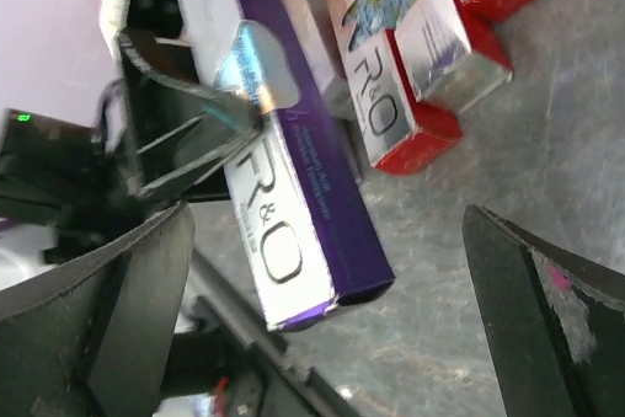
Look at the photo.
If the gripper stays perfectly still, does the red carton near [455, 62] have to move to the right to line up with it?
A. Yes
B. No
=> B
Assess: does a 73mm forward motion of the gripper take the fingertips past the red carton near [455, 62]?
A. No
B. Yes
=> A
